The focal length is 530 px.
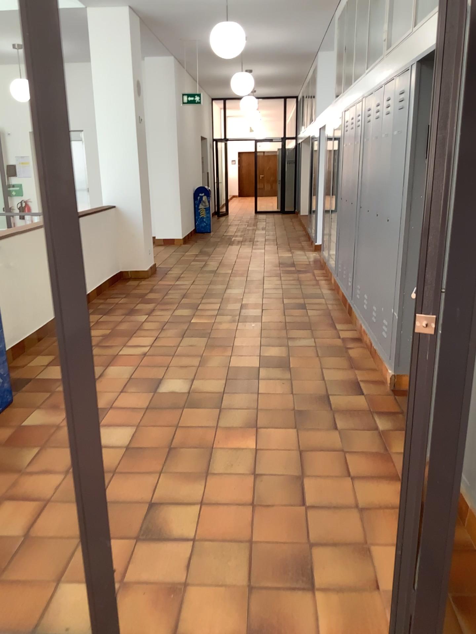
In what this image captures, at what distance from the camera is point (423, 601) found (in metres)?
1.61

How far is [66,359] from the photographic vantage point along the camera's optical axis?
138 centimetres

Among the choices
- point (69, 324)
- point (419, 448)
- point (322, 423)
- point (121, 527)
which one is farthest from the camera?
point (322, 423)

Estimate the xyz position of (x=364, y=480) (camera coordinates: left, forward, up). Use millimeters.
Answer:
(-646, 2672, -865)

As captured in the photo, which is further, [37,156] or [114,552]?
[114,552]

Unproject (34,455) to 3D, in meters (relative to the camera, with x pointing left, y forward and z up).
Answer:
(1.14, 2.96, -0.82)

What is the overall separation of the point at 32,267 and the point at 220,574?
3524 mm

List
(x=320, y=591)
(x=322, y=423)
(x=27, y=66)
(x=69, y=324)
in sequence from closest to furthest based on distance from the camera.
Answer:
(x=27, y=66) < (x=69, y=324) < (x=320, y=591) < (x=322, y=423)

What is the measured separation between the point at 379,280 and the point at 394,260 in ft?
1.28

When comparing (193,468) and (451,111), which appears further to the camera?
(193,468)

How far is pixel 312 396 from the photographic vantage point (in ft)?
12.0

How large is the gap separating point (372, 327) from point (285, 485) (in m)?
2.18

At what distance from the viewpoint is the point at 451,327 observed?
132 centimetres

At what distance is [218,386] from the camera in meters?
3.83

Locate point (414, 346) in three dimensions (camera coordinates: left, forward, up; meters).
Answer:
(-0.48, 1.43, -0.10)

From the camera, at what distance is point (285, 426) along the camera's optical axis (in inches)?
128

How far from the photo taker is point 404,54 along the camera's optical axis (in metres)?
3.44

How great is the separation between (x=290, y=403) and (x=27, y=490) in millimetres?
1698

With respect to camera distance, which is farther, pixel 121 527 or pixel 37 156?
pixel 121 527

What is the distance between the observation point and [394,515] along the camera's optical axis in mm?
2396

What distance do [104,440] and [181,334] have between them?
1.91 meters

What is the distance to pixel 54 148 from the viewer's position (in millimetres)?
1287

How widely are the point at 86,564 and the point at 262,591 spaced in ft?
2.54
